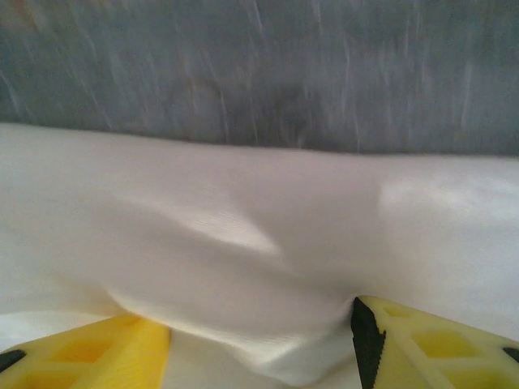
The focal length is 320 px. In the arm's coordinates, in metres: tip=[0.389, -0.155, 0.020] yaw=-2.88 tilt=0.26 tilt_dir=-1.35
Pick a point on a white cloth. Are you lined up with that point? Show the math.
White cloth: at (259, 243)
Spot straight below the gripper: (259, 309)
Offset right in the image ~ 0.000 m
Offset up in the image ~ 0.021 m
Image right, in the arm's axes = (cos(yaw), sin(yaw)) = (cos(-2.88), sin(-2.88)) = (-0.966, -0.259)
Image up, in the arm's axes = (-sin(yaw), cos(yaw)) = (0.259, -0.966)
Move = offset right * image right + offset up * image up = 0.000 * (-0.966, -0.259) + 0.021 * (0.259, -0.966) = (0.005, -0.020) m
Target = tip + move = (0.389, -0.155) + (0.005, -0.020) = (0.394, -0.175) m
Distance to move = sqrt(0.005**2 + (-0.020)**2) = 0.021 m
Lined up (within 0.02 m)? 0.021 >= 0.02, so no
